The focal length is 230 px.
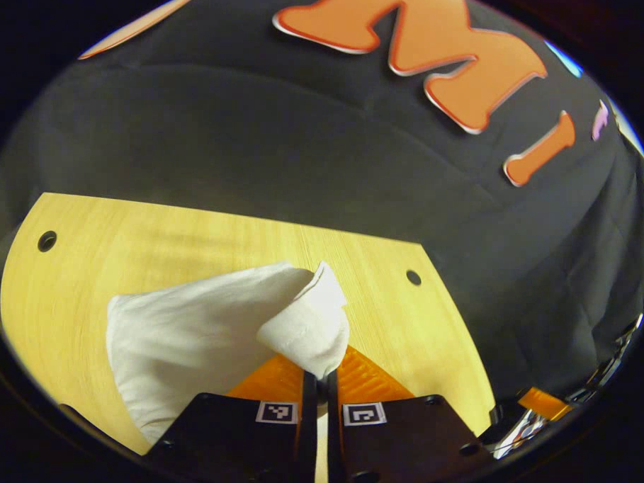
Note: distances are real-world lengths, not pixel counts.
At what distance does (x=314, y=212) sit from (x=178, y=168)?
28.0 cm

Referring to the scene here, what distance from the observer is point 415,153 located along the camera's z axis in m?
0.327

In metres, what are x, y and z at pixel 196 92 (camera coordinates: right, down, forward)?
(-0.168, -0.228, 0.205)

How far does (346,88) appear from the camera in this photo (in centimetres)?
22.9

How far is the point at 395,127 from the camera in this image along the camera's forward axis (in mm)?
282

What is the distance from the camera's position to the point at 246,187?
0.376m

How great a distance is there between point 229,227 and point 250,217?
52 mm

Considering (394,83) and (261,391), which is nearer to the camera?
(261,391)

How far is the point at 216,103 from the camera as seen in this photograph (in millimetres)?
228

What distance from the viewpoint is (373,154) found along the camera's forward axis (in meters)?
0.332

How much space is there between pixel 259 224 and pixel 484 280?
2.182 ft

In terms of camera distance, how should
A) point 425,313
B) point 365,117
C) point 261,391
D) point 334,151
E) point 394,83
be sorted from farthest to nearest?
point 425,313 → point 334,151 → point 365,117 → point 394,83 → point 261,391

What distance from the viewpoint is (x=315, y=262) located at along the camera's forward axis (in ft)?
1.564

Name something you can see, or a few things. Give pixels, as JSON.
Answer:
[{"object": "white trousers", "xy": [202, 341]}, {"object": "wooden table", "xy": [82, 248]}]

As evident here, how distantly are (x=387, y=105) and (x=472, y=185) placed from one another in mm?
283

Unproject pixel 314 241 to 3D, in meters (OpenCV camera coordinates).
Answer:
(-0.018, 0.001, 0.517)

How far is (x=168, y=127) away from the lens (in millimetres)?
242

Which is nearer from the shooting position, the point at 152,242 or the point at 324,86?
the point at 324,86
